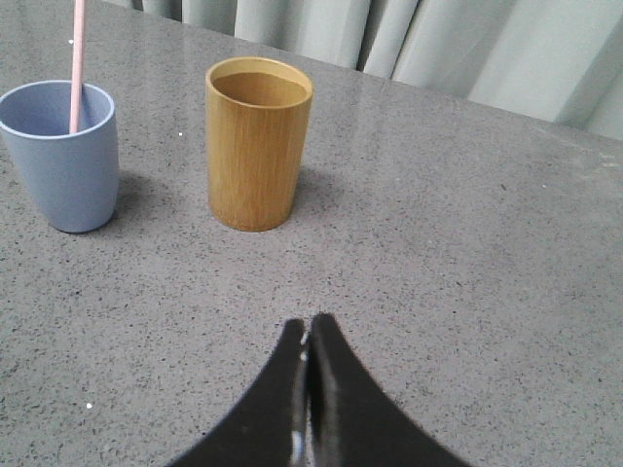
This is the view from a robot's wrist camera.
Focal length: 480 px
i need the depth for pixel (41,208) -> 37.9 cm
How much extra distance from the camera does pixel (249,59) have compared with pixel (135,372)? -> 7.4 cm
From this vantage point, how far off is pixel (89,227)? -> 39.5 cm
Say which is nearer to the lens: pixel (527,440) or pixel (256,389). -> pixel (256,389)
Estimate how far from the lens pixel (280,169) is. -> 38.8 cm
